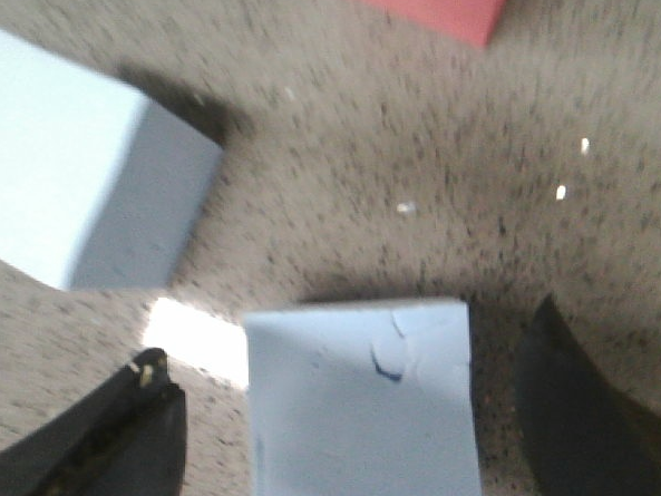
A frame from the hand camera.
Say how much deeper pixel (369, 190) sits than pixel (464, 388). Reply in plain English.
Measured from the camera, pixel (369, 190) sits behind pixel (464, 388) by 0.066 metres.
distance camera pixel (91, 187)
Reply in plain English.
The camera is separated from pixel (91, 187) by 0.153 metres.
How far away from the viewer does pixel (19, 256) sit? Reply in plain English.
Pixel (19, 256) appears at a camera distance of 0.155 metres.
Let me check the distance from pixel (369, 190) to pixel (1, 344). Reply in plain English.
Going straight from pixel (369, 190) to pixel (1, 344) covers 0.157 metres.
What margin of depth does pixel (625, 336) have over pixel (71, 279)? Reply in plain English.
Seen from the camera, pixel (625, 336) lies further off than pixel (71, 279) by about 0.032 metres.
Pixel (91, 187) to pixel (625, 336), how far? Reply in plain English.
The straight-line distance between pixel (91, 187) and pixel (625, 336) is 0.176 metres.
